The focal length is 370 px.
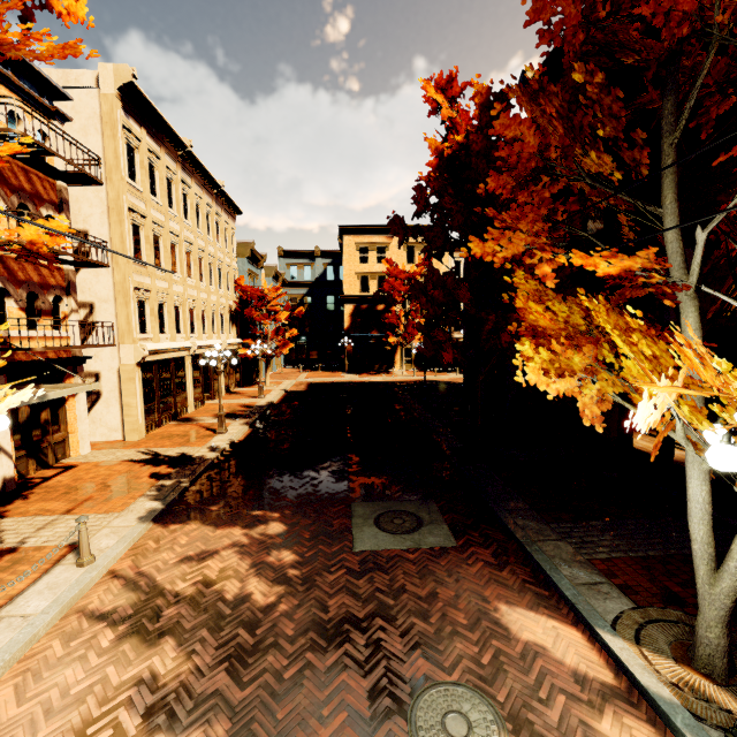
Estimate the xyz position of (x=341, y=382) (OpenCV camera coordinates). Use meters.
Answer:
(-2.31, 1.23, 31.41)

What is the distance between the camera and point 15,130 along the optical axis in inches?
352

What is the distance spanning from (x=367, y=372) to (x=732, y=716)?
34723mm

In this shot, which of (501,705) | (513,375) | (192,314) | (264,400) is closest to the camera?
(501,705)

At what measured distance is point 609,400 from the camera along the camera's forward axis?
4.65m

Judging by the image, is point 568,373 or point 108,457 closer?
point 568,373

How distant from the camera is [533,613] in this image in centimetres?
552

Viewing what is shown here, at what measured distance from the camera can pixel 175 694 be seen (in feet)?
14.2

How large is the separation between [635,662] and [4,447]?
14.0m

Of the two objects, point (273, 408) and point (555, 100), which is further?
point (273, 408)

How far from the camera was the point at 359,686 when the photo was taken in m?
4.40

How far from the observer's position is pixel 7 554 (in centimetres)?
698

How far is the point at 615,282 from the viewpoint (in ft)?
20.5

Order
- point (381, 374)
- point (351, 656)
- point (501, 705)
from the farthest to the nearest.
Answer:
1. point (381, 374)
2. point (351, 656)
3. point (501, 705)

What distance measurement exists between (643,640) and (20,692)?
7.76 m

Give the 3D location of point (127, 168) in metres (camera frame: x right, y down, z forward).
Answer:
(-9.32, -7.72, 14.24)

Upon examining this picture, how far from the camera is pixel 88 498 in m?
9.37

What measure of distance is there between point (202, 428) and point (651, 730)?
16.0m

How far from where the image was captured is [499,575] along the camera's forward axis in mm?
6391

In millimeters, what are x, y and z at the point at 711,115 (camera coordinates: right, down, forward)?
(4460, -3290, 4797)

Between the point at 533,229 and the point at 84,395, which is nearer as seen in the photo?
the point at 533,229

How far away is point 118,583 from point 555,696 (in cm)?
676

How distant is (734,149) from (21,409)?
15.4 m
